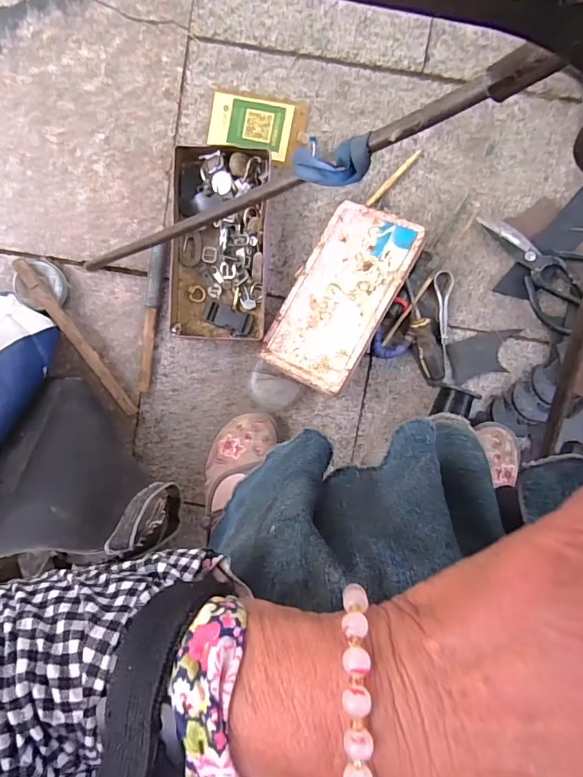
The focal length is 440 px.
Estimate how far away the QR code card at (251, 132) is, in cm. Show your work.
Edges: (209, 121), (303, 135)
Physical size ≈ 12.0 cm
Size in pixels = √((303 − 209)² + (135 − 121)²) = 95 px
Distance from the camera = focal length × physical size ÷ size in pixels = 440 × 12.0 ÷ 95 = 55.6 cm
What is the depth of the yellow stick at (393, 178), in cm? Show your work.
Edges: (421, 150), (367, 207)
Physical size ≈ 9.8 cm
Size in pixels = √((421 − 367)² + (207 − 150)²) = 79 px
Distance from the camera = focal length × physical size ÷ size in pixels = 440 × 9.8 ÷ 79 = 54.6 cm
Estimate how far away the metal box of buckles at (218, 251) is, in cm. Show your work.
Edges: (223, 146), (215, 340)
Physical size ≈ 24.3 cm
Size in pixels = √((223 − 215)² + (340 − 146)²) = 194 px
Distance from the camera = focal length × physical size ÷ size in pixels = 440 × 24.3 ÷ 194 = 55.1 cm
